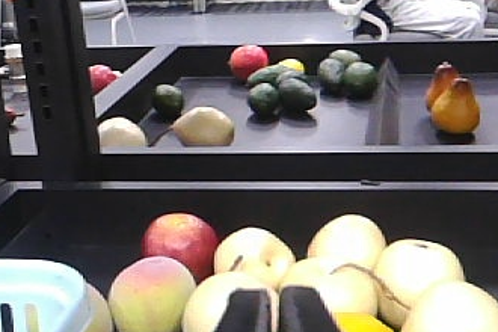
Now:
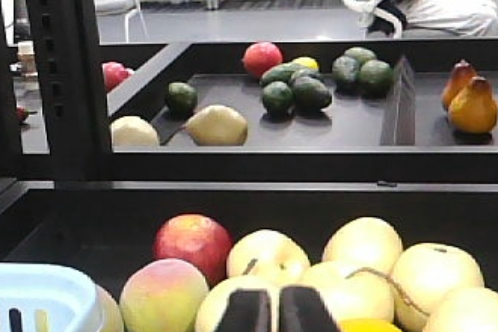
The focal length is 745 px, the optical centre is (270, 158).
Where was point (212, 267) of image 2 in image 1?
[199, 264]
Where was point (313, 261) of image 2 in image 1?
[298, 258]
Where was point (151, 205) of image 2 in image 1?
[139, 205]
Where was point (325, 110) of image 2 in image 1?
[310, 112]
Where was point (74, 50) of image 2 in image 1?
[62, 53]
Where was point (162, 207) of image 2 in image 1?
[149, 206]
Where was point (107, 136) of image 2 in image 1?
[95, 137]
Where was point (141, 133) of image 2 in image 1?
[128, 134]
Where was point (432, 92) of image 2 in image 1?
[416, 93]
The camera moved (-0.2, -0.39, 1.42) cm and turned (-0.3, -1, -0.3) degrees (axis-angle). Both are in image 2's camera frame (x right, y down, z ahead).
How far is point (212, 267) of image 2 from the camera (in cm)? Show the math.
Match in image 1: (199, 264)
Lens distortion: small
Corrected for the turn = (199, 264) rotated by (0.3, 1, 0.3) degrees = (212, 260)
Shift in y = 260 - 267 = -7 px, too small to triangulate
Depth ≈ 70.7 cm
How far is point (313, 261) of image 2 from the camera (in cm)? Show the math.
Match in image 1: (298, 258)
Lens distortion: small
Corrected for the turn = (298, 258) rotated by (0.3, 1, 0.3) degrees = (310, 254)
Shift in y = 254 - 261 = -7 px, too small to triangulate
Depth ≈ 79.9 cm
